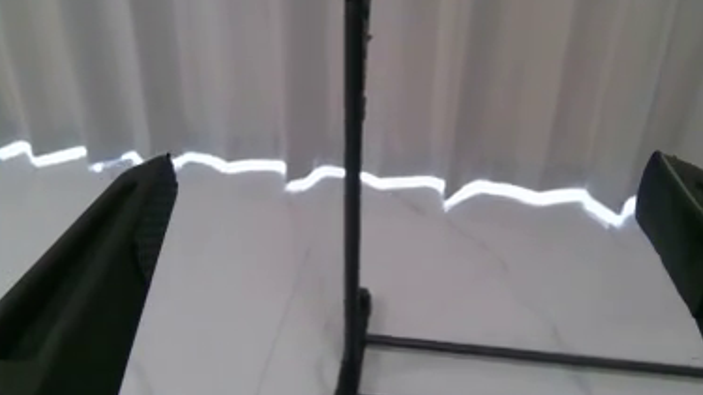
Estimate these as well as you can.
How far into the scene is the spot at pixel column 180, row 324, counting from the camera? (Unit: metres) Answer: 1.147
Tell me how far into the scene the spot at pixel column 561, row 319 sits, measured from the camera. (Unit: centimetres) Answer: 118.4
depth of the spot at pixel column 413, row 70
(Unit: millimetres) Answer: 1448
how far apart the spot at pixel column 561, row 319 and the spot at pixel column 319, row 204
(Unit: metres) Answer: 0.626
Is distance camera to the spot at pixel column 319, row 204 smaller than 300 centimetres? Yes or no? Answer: yes
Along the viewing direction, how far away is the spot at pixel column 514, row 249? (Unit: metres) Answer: 1.367
